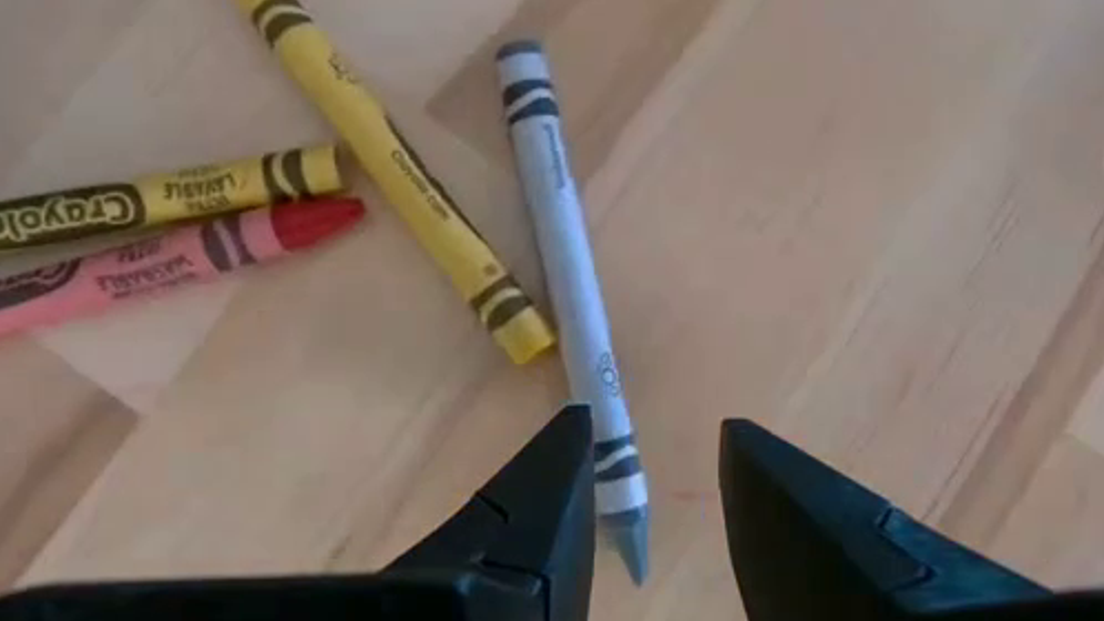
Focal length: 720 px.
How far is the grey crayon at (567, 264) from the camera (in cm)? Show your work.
Physical span ≈ 9.4 cm
Opposite edges: (517, 44), (641, 582)
Span in pixels = sqrt((641 - 517)^2 + (582 - 44)^2) = 552 px
Distance = focal length * physical span / span in pixels = 720 * 9.4 / 552 = 12.3 cm
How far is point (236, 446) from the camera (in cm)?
12.1
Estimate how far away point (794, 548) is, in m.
0.077
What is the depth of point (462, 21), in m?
0.129
